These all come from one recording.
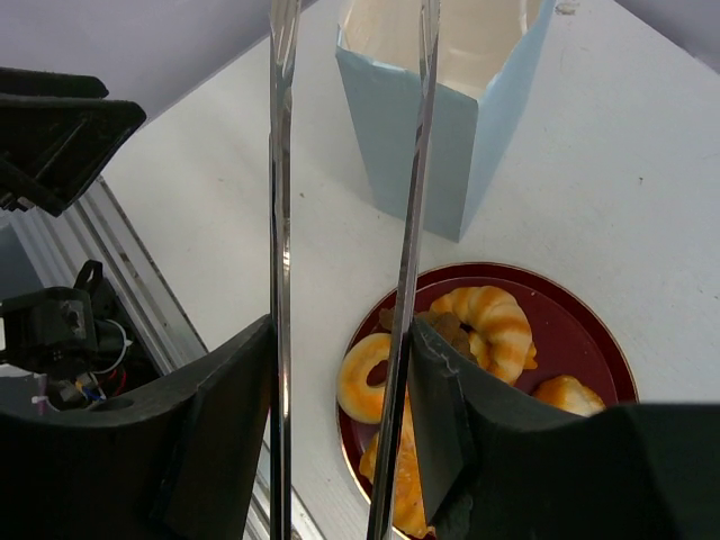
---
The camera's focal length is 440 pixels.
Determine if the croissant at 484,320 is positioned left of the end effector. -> No
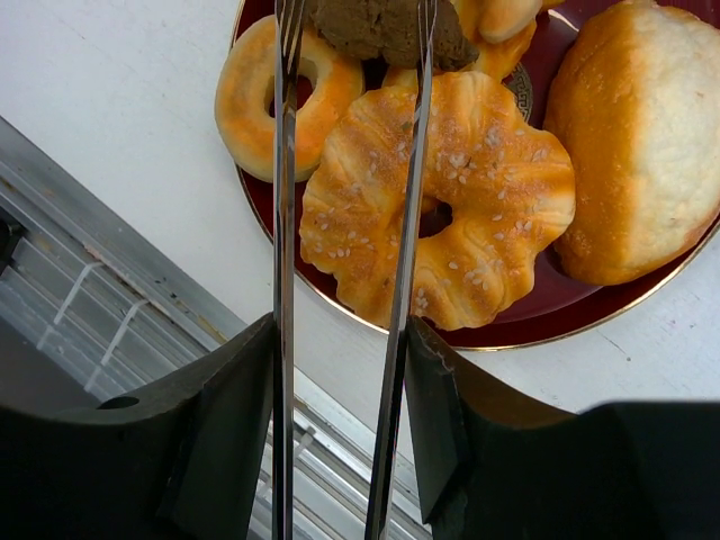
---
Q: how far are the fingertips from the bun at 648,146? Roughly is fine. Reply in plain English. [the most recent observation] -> approx 167mm
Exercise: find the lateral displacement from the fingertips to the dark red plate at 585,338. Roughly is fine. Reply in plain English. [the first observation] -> About 248mm to the right, I think.
